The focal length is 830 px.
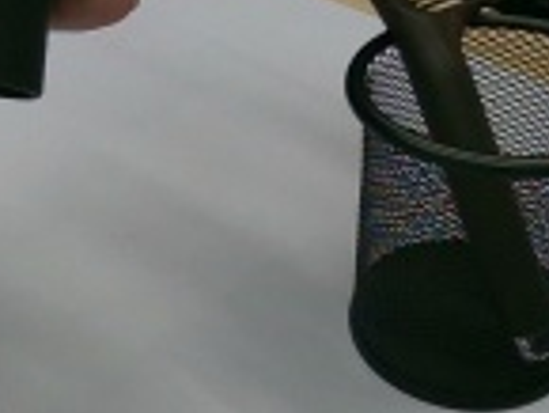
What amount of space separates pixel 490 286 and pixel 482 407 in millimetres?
51

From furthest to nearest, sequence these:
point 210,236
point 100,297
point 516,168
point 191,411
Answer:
point 210,236 > point 100,297 > point 191,411 > point 516,168

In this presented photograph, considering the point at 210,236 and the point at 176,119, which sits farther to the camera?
the point at 176,119

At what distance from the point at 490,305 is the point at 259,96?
22.2 cm

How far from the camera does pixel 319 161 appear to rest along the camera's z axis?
1.247 feet

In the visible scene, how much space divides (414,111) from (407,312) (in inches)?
2.60

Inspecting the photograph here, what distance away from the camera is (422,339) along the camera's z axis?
251mm

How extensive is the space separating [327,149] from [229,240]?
0.08 m

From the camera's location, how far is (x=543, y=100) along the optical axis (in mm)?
264

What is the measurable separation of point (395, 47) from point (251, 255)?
0.352 feet

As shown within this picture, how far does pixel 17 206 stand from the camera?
36.1cm

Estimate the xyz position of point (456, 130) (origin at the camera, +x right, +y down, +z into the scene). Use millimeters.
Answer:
(56, -23, 253)

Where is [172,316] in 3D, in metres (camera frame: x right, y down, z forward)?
(-0.037, 0.041, 0.303)

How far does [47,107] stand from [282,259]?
0.17 m

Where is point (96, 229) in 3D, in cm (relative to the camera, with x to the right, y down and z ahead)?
(-7.4, 1.0, 34.6)

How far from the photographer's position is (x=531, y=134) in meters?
0.27

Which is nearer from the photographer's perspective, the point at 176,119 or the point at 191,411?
the point at 191,411

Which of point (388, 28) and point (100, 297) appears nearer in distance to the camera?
point (388, 28)

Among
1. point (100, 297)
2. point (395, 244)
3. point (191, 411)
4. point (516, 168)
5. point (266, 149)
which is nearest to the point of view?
point (516, 168)

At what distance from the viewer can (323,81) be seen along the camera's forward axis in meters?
0.44

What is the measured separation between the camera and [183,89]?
1.437ft

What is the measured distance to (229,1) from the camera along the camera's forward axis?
20.69 inches

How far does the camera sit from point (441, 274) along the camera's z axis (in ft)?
0.77
